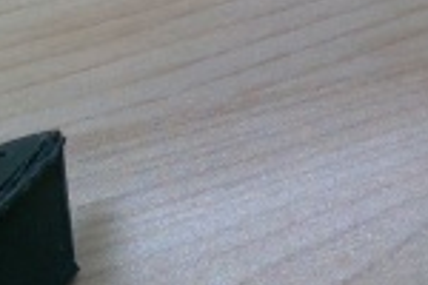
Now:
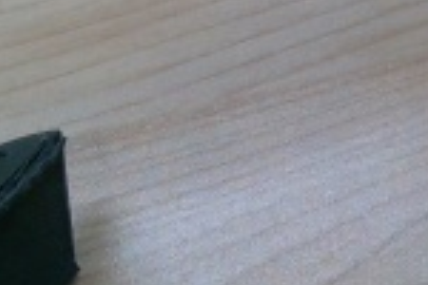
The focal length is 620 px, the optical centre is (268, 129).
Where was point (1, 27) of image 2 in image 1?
[19, 22]
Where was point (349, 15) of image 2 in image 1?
[366, 16]
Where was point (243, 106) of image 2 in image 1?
[260, 105]
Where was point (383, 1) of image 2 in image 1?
[401, 2]
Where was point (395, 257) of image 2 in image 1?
[410, 259]
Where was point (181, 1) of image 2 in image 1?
out of view
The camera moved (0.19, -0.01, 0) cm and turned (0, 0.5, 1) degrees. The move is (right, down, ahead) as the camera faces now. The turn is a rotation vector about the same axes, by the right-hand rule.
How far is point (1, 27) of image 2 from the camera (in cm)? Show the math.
Match in image 1: (19, 22)
Lens distortion: small
With the camera's turn undone = (19, 22) rotated by (0, -0.5, -1) degrees = (11, 26)
Disparity in x = 11 − 1 = 10 px
Pixels from centre = 11 − 268 = -257 px
Depth = (focal length × move right − pixels from centre × move ahead) ÷ disparity = (620 × 0.19 − (-257) × 0) ÷ 10 = (117.8 − 0) ÷ 10 = 117.8 ÷ 10 = 11.8 cm
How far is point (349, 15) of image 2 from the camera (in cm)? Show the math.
Match in image 1: (366, 16)
Lens distortion: small
With the camera's turn undone = (366, 16) rotated by (0, -0.5, -1) degrees = (358, 15)
Disparity in x = 358 − 349 = 9 px, too small to triangulate
Depth by eye ≈ 12.4 cm
